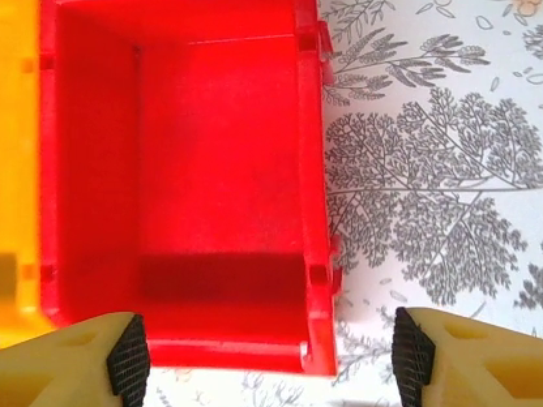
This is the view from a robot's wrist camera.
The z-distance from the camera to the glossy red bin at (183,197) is 11.1 inches.
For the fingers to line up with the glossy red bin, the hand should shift 1.7 inches left.
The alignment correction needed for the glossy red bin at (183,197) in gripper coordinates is 1.7 inches left and 3.0 inches down.
